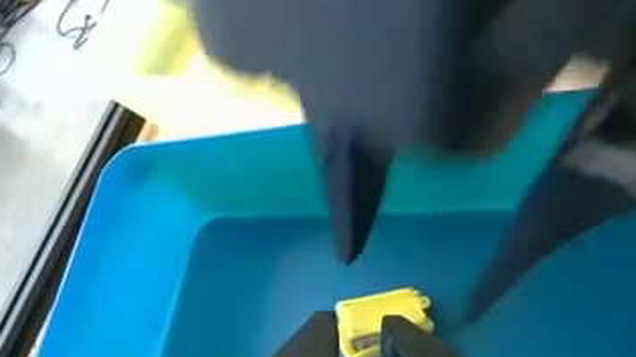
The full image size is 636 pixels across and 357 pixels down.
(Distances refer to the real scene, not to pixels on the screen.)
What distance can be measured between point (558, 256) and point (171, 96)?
225mm

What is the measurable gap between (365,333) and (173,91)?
0.607ft

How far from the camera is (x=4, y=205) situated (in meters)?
2.234

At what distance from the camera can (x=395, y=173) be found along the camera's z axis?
25.7 cm

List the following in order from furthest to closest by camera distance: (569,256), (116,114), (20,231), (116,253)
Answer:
(20,231) > (116,114) > (116,253) > (569,256)

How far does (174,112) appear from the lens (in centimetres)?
34.6

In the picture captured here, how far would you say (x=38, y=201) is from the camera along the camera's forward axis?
7.028 ft

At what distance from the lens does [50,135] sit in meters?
2.343

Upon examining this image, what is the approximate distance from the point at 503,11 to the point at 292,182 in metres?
0.218

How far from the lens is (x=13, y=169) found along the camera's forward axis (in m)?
2.333

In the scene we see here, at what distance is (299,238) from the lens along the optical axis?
292mm

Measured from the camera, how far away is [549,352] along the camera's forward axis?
0.211 meters

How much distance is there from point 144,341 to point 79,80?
2.393 m

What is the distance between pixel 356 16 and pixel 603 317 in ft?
0.608

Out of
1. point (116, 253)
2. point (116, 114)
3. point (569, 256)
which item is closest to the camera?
point (569, 256)

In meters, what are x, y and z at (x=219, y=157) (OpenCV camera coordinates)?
(-0.048, -0.010, 0.282)

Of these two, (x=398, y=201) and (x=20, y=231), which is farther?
(x=20, y=231)

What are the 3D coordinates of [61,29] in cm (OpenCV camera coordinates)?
(-120.2, -69.2, 273.9)

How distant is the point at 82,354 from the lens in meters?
0.271

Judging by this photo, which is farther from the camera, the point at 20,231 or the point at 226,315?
the point at 20,231

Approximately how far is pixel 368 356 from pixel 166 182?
145mm

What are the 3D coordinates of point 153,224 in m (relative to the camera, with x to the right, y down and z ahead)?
(-0.090, 0.026, 0.312)

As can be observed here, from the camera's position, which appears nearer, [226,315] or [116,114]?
[226,315]
